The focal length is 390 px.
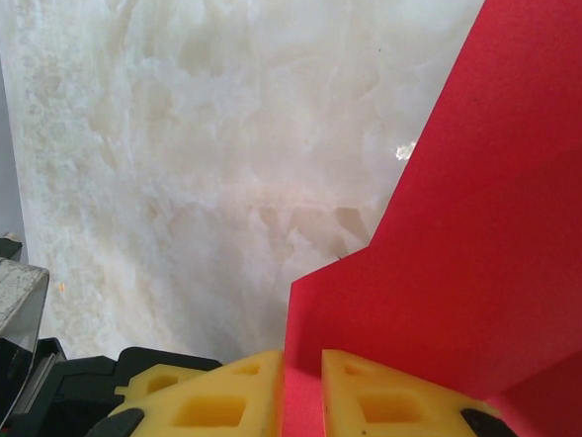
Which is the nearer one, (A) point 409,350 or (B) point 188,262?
(A) point 409,350

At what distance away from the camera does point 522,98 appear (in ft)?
0.232

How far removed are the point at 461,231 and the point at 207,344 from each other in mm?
145

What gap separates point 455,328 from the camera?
7.5 cm

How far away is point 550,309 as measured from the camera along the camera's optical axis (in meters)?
0.067

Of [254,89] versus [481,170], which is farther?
[254,89]

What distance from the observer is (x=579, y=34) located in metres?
0.064

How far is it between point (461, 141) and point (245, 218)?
8.9cm

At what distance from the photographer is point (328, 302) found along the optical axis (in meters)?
0.092

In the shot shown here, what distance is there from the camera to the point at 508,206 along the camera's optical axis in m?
0.069

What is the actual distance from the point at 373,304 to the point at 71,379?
108 mm

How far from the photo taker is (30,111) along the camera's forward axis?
0.365 metres

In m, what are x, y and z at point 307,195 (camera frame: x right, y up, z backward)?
(0.005, 0.007, -0.124)

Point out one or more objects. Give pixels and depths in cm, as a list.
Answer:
- paper (499, 226): 7.0 cm

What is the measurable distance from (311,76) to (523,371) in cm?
9.2

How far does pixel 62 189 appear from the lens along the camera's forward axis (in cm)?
32.4

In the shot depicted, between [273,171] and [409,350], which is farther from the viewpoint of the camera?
[273,171]

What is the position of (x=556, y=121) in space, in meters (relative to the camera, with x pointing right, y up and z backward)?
(0.047, 0.017, -0.067)
